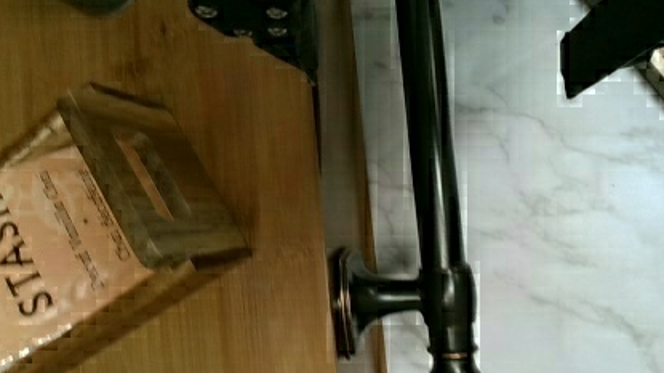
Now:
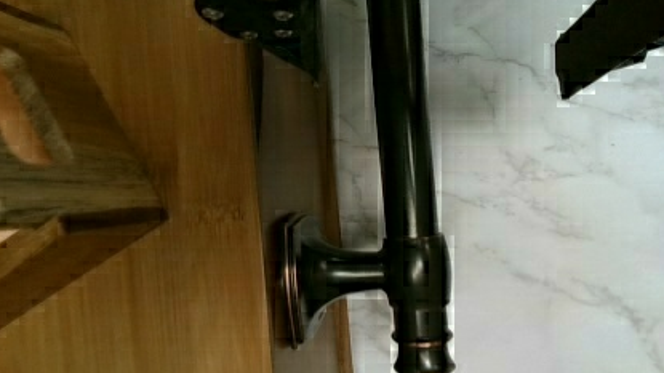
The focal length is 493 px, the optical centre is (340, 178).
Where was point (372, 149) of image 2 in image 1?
[403, 188]
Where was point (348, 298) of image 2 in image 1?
[387, 317]
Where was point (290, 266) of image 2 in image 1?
[344, 291]
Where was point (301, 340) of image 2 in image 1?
[353, 352]
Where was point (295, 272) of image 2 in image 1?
[348, 296]
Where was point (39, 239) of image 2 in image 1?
[172, 276]
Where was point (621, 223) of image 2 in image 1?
[622, 252]
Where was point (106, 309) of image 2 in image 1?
[201, 328]
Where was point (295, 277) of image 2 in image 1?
[348, 300]
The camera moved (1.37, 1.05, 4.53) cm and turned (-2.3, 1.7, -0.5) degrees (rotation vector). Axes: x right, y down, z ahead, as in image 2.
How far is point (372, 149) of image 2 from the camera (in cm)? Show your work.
Same point in image 1: (403, 188)
Lens distortion: small
Without the rotation = (403, 188) rotated by (2.3, -1.7, 0.5) degrees = (388, 169)
Shift in y = 169 - 149 = 20 px
Pixels from centre = 169 - 178 = -9 px
Depth = (focal length * move down - pixels from centre * move ahead) / shift = (493 * 1.05 - (-9) * 4.53) / 20 = (517.65 - (-40.77)) / 20 = 558.42 / 20 = 27.9 cm
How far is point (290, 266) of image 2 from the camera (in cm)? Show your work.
Same point in image 1: (344, 291)
Lens distortion: small
Without the rotation = (344, 291) rotated by (2.3, -1.7, 0.5) degrees = (329, 270)
Shift in x = 329 - 290 = 39 px
Pixels from centre = 329 - 340 = -11 px
Depth = (focal length * move right - pixels from centre * move ahead) / shift = (493 * 1.37 - (-11) * 4.53) / 39 = (675.41 - (-49.83)) / 39 = 725.24 / 39 = 18.6 cm
